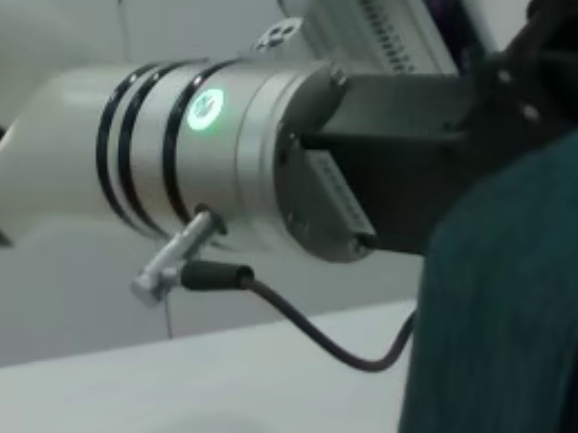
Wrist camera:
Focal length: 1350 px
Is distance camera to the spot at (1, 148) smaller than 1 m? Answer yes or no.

yes

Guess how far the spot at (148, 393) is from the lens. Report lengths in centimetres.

About 66.4 cm.

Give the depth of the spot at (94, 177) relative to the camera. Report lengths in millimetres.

The camera is 449 mm from the spot at (94, 177).

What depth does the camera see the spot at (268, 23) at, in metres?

Its depth is about 1.410 m.

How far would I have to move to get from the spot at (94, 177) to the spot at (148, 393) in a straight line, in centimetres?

Close to 23.7 cm.

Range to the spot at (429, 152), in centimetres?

Roughly 37.2 cm.

